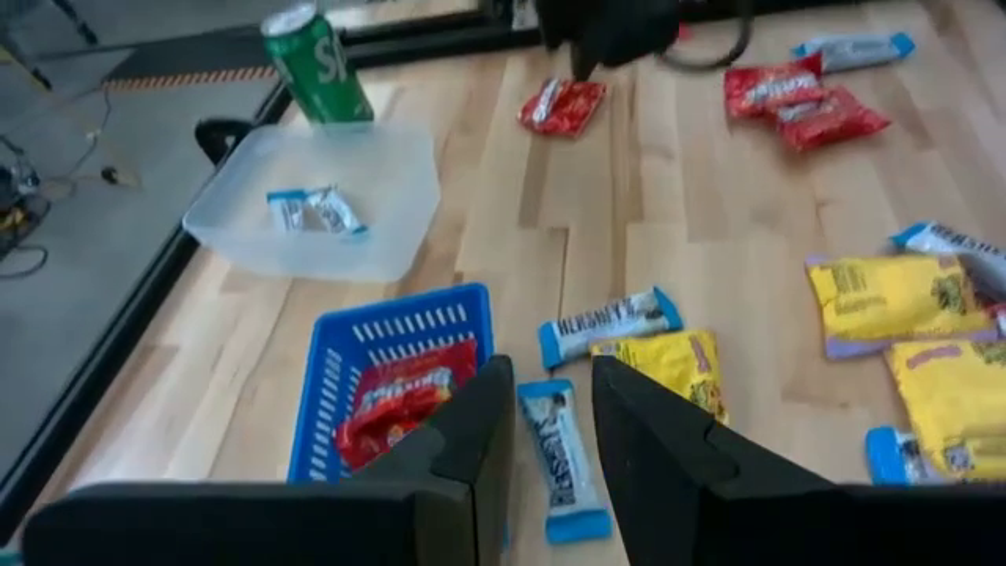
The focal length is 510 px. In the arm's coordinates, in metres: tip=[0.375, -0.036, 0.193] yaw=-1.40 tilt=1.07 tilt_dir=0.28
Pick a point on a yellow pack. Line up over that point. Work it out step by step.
Yellow pack: at (676, 359)
Where the gripper would land: below the image
Offset right in the image ≈ 0.056 m
Offset up in the image ≈ 0.102 m
Image right, in the arm's axes = (cos(yaw), sin(yaw)) = (cos(-1.40), sin(-1.40)) = (0.170, -0.985)
Image up, in the arm's axes = (-sin(yaw), cos(yaw)) = (0.985, 0.170)
Move = offset right × image right + offset up × image up = 0.056 × (0.170, -0.985) + 0.102 × (0.985, 0.170) = (0.110, -0.038) m
New position = tip + move = (0.375, -0.036) + (0.110, -0.038) = (0.485, -0.074) m
Distance to move = √(0.110² + (-0.038)²) = 0.116 m
Lined up before moving (within 0.02 m)? 0.116 ≥ 0.02, so no
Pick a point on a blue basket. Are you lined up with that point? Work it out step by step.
Blue basket: at (379, 332)
Where the gripper would land: below the image
Offset right in the image ≈ -0.125 m
Offset up in the image ≈ 0.136 m
Image right, in the arm's axes = (cos(yaw), sin(yaw)) = (cos(-1.40), sin(-1.40)) = (0.170, -0.985)
Image up, in the arm's axes = (-sin(yaw), cos(yaw)) = (0.985, 0.170)
Move = offset right × image right + offset up × image up = -0.125 × (0.170, -0.985) + 0.136 × (0.985, 0.170) = (0.113, 0.146) m
New position = tip + move = (0.375, -0.036) + (0.113, 0.146) = (0.488, 0.110) m
Distance to move = √(0.113² + 0.146²) = 0.185 m
Lined up (within 0.02 m)? 0.185 ≥ 0.02, so no
